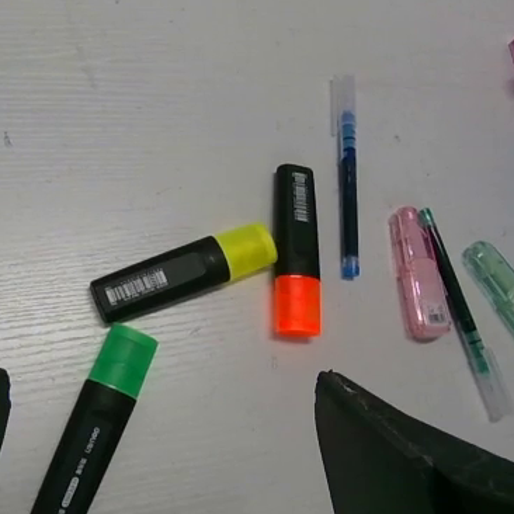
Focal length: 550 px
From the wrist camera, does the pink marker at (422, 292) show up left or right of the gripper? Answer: right
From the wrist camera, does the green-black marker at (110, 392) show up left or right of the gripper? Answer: left
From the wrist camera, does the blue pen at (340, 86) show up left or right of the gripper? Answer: right
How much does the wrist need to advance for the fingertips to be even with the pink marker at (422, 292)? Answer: around 14.7 centimeters
